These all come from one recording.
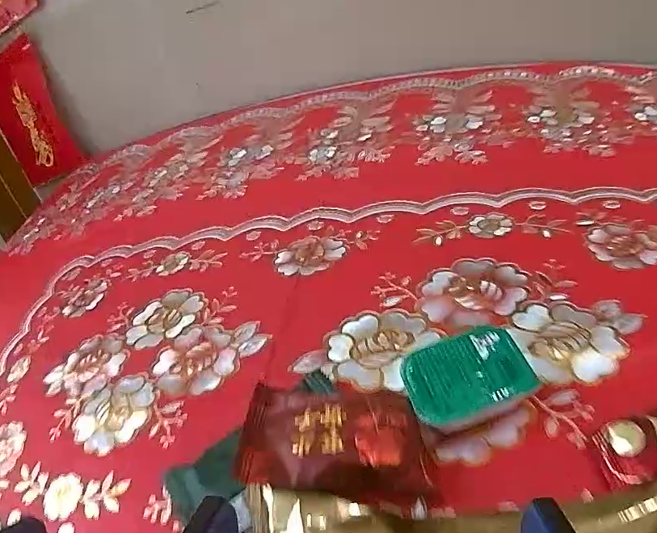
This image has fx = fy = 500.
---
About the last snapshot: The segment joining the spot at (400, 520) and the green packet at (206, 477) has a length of 93 millimetres.
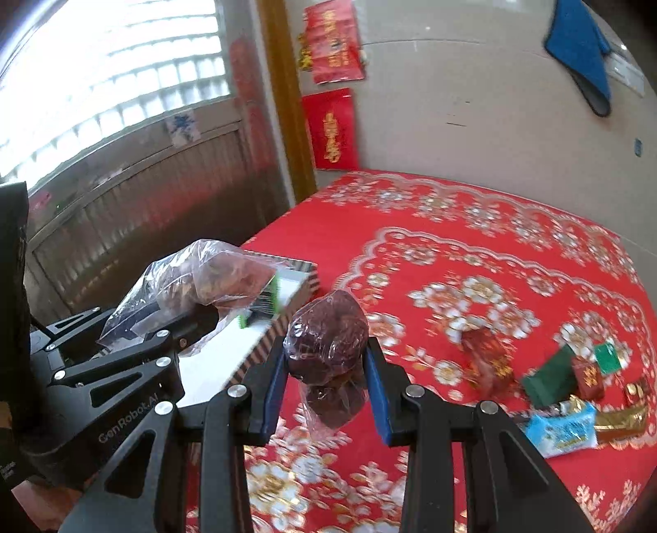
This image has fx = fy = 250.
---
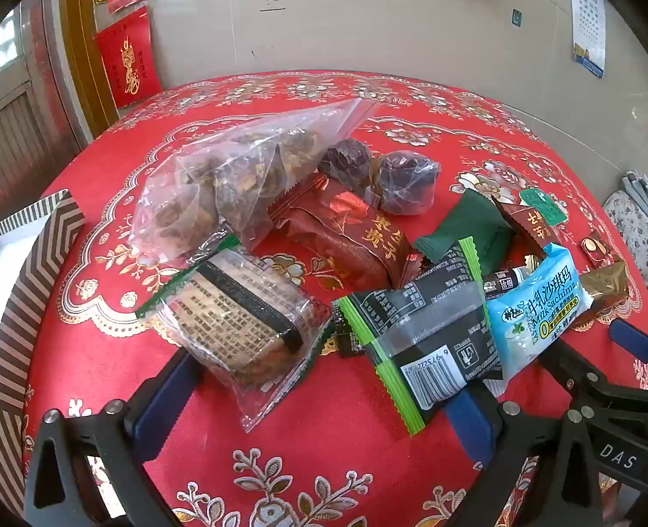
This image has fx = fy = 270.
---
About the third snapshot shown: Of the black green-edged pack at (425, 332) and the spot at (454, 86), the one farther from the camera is the spot at (454, 86).
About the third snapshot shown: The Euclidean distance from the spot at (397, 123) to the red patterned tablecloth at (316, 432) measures 309 millimetres.
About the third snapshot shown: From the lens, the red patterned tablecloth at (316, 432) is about 91 millimetres away.
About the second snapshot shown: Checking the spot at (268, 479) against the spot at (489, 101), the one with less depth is the spot at (268, 479).
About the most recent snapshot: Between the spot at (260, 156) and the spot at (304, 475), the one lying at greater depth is the spot at (260, 156).
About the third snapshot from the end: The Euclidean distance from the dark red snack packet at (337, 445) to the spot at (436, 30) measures 525 millimetres.
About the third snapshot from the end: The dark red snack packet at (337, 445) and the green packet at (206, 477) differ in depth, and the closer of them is the dark red snack packet.
